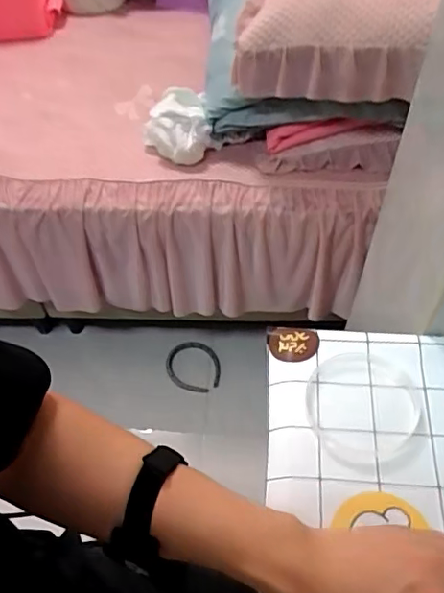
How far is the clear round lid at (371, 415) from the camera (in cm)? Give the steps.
Edges: (306, 408), (422, 408)
Physical size ≈ 10.6 cm
Apparent size = 422 - 306 = 116 px
Focal length ≈ 540 px
Distance = focal length · physical size / apparent size = 540 · 10.6 / 116 = 49.3 cm
